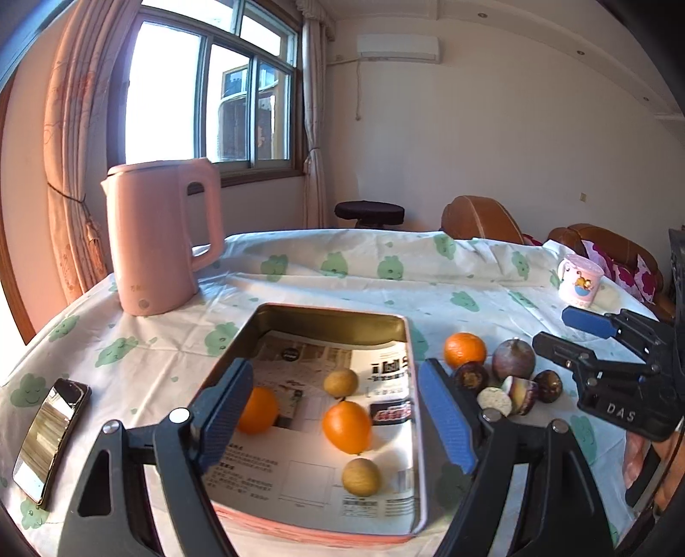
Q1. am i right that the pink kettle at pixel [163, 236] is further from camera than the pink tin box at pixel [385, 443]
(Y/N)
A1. Y

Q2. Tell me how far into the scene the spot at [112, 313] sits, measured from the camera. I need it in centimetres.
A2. 29.3 centimetres.

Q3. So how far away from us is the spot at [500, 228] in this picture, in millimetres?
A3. It's about 1181 millimetres away.

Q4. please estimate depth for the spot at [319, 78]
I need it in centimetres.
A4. About 175.4 centimetres from the camera.

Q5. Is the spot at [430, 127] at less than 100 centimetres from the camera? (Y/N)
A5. N

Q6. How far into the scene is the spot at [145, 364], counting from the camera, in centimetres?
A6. Around 22.4 centimetres.

